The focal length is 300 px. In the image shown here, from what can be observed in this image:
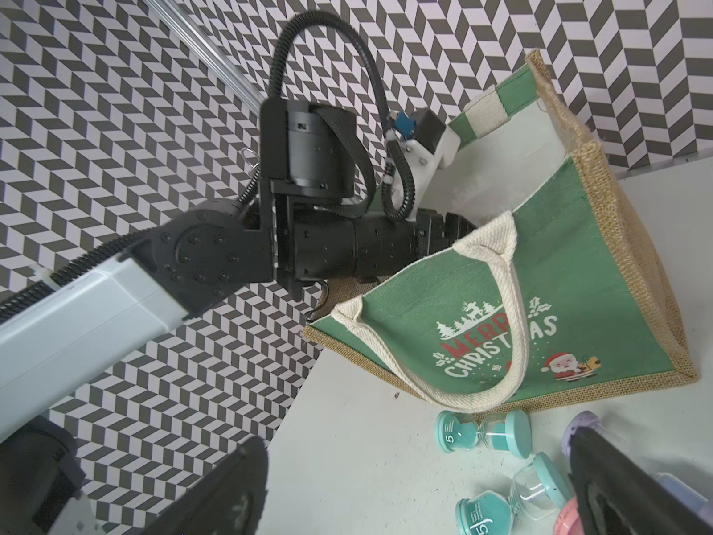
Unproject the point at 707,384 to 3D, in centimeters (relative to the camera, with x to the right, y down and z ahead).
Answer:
(29.8, 9.3, 20.9)

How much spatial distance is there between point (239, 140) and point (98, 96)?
0.23m

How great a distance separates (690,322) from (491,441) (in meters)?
0.22

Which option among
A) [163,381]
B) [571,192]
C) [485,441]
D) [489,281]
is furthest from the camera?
[163,381]

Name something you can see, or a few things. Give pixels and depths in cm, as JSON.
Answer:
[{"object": "canvas bag", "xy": [552, 324], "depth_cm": 22.2}]

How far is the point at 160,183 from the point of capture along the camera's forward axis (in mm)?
658

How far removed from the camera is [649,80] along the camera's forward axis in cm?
31.5

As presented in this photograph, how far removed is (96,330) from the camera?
0.725 ft

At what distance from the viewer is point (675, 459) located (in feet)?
0.65

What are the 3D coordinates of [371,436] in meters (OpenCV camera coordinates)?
(0.027, 0.248, 0.457)

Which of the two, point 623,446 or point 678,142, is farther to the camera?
point 678,142

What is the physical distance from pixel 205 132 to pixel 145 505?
0.76 metres

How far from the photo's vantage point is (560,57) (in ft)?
1.14

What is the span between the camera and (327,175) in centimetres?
22.9

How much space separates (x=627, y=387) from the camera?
0.24 metres

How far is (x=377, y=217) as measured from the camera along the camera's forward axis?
26.7 centimetres

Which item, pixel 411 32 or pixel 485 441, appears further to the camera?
pixel 411 32

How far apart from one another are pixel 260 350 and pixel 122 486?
0.31 metres
